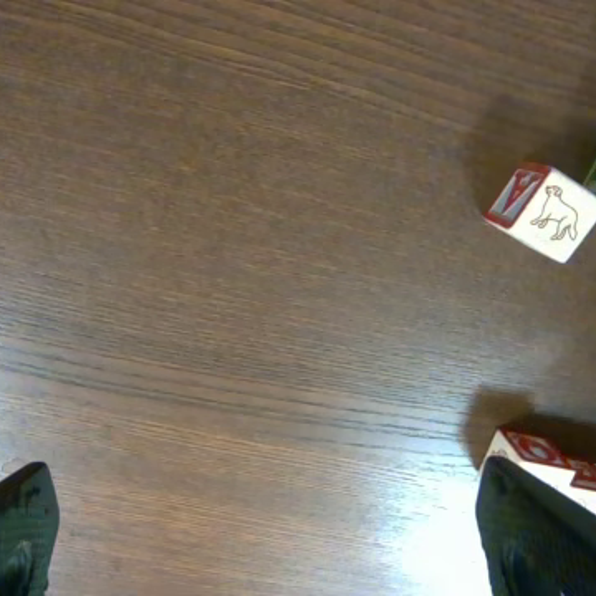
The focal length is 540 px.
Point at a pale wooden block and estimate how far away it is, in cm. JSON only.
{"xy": [547, 212], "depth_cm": 22.0}
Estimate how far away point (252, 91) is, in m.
0.23
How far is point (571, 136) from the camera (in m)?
0.24
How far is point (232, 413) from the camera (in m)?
0.28
